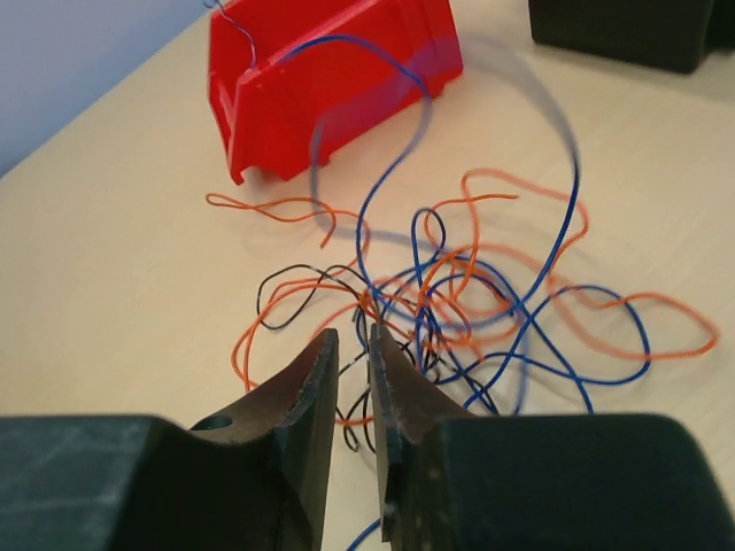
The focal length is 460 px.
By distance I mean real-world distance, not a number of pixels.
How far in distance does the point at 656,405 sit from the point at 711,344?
3.3 cm

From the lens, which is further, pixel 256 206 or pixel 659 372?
pixel 256 206

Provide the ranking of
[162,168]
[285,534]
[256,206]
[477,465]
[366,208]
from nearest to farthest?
1. [477,465]
2. [285,534]
3. [366,208]
4. [256,206]
5. [162,168]

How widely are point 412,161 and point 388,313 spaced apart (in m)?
0.107

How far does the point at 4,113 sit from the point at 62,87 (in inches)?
2.77

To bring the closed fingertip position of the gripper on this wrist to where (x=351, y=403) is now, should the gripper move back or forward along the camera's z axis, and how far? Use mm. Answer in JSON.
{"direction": "forward", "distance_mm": 66}

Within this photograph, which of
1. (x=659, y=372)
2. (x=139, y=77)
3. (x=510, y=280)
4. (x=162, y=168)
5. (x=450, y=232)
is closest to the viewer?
(x=659, y=372)

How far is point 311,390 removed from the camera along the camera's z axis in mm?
91

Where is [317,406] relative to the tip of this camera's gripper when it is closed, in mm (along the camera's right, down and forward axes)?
(-5, 6, -60)

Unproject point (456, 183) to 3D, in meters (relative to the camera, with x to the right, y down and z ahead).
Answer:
(0.050, -0.055, 0.262)

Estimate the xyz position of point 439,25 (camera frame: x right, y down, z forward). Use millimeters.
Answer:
(42, -154, 274)

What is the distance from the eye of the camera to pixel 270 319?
26.1cm

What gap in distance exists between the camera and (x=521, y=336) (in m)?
0.201

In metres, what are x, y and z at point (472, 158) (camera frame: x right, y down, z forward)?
(0.060, -0.070, 0.266)

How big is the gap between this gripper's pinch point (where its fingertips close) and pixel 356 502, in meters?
0.086

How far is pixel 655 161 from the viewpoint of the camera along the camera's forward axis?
8.73 inches

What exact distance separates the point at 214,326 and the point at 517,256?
17.9 centimetres

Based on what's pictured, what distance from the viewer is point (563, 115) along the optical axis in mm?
258

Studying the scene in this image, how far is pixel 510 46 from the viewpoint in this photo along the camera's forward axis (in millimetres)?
306

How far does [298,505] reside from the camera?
69mm

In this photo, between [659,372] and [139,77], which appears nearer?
[659,372]

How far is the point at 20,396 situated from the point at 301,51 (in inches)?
11.62

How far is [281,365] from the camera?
241 mm

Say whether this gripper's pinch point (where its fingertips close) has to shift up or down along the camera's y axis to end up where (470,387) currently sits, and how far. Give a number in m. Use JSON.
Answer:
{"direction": "down", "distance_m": 0.028}

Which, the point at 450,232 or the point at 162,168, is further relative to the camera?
the point at 162,168

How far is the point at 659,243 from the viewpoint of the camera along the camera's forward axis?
0.656 ft

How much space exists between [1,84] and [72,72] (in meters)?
0.073
